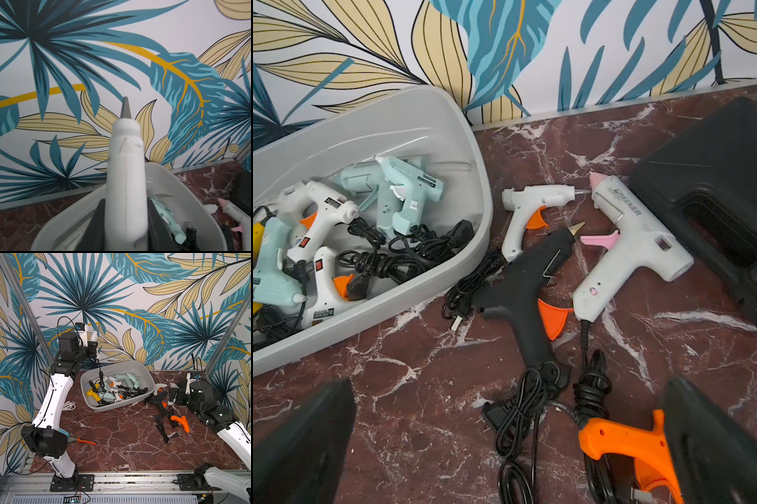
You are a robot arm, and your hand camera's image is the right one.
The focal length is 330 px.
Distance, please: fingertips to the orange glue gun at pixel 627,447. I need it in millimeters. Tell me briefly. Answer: The distance separating the orange glue gun at pixel 627,447 from the fingertips is 264 mm.
